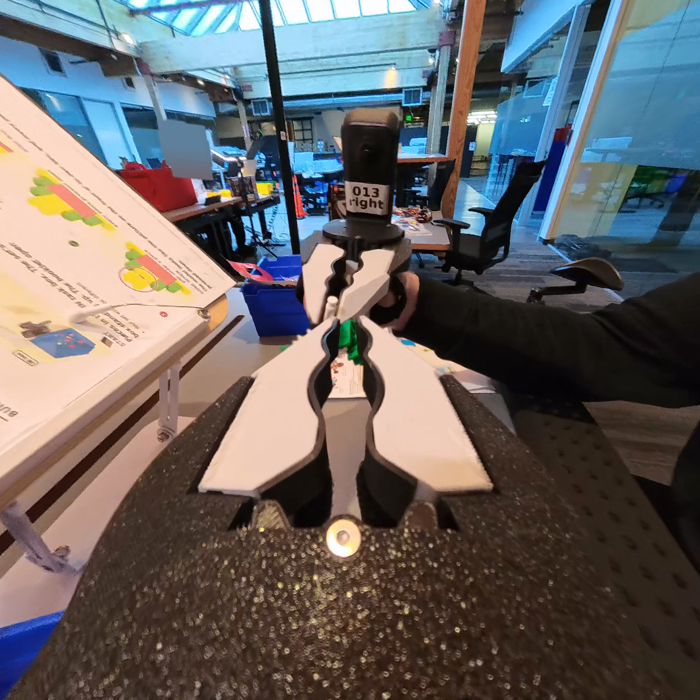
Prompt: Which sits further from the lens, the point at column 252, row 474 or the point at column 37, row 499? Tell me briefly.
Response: I think the point at column 37, row 499.

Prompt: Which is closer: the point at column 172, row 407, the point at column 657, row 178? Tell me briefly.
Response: I'd say the point at column 172, row 407.

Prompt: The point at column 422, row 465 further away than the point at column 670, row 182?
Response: Nope

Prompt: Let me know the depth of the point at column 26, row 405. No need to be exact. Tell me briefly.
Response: I'd say 0.18 metres.

